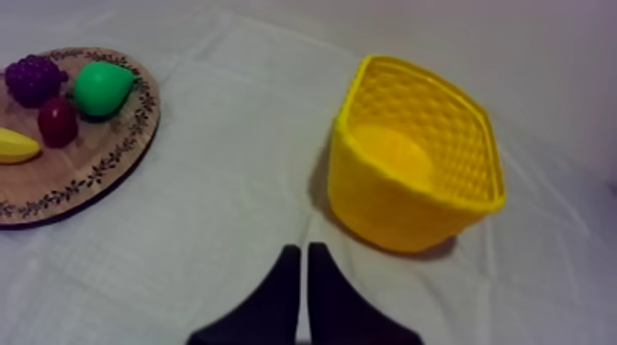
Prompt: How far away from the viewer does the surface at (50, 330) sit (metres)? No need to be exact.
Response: 0.20 metres from the camera.

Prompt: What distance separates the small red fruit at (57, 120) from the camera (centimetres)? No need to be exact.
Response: 30 centimetres.

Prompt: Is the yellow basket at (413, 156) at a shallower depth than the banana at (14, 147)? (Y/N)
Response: N.

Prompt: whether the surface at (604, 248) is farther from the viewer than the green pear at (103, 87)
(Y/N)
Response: Y.

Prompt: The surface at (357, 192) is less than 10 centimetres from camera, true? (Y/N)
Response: N.

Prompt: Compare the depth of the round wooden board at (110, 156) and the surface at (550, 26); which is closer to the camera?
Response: Looks like the round wooden board at (110, 156).

